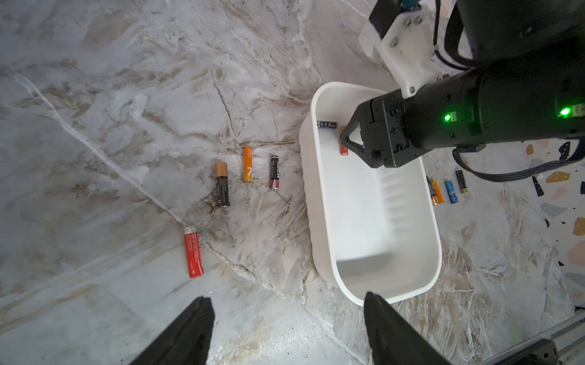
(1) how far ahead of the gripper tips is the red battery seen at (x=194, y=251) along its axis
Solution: 0.098 meters
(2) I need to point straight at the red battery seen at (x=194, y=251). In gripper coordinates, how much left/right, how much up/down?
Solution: 0.096 meters to the left, 0.057 meters down
